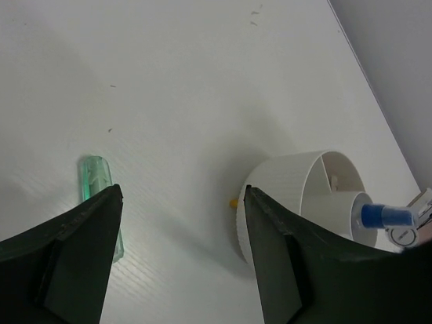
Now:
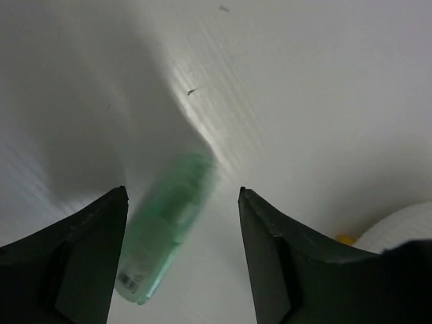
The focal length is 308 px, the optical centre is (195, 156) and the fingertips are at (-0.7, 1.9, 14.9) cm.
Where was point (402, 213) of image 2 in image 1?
[265, 163]
